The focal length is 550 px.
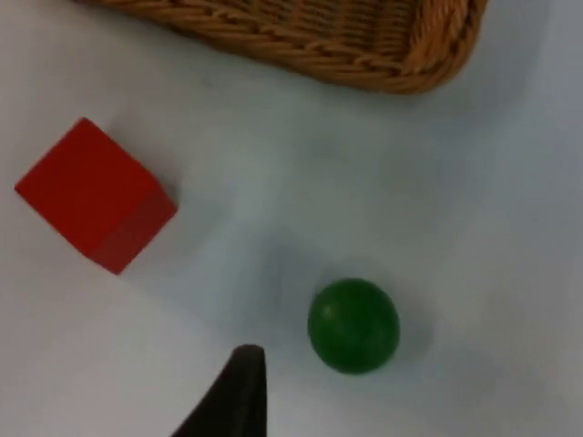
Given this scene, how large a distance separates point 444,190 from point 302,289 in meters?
0.10

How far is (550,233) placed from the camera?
0.988 feet

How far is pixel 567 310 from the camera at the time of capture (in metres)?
0.29

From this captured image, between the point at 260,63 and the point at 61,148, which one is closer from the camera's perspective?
the point at 61,148

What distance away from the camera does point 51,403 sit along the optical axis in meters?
0.28

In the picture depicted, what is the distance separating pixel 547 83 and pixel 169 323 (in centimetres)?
25.4

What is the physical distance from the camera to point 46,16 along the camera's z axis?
1.106 ft

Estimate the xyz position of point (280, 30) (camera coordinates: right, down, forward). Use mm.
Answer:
(-5, -97, 265)

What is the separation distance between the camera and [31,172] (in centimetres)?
25.7

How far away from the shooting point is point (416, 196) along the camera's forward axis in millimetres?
307

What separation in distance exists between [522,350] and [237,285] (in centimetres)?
14.9

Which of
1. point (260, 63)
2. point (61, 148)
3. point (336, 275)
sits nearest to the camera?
point (61, 148)

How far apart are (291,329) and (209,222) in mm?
73

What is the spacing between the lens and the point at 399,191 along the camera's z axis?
308mm

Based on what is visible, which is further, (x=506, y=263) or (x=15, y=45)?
(x=15, y=45)

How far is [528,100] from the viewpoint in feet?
1.06

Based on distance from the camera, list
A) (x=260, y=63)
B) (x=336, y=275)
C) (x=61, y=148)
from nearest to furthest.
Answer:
(x=61, y=148) < (x=336, y=275) < (x=260, y=63)

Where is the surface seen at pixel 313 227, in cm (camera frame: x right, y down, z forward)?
(1.3, -0.4, 30.2)

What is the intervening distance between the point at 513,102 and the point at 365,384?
183 mm

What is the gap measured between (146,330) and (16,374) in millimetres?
66

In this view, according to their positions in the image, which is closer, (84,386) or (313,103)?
(84,386)

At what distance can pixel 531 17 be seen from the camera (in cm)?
34.0

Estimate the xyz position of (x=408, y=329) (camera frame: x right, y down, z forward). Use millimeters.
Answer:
(61, 49, 286)
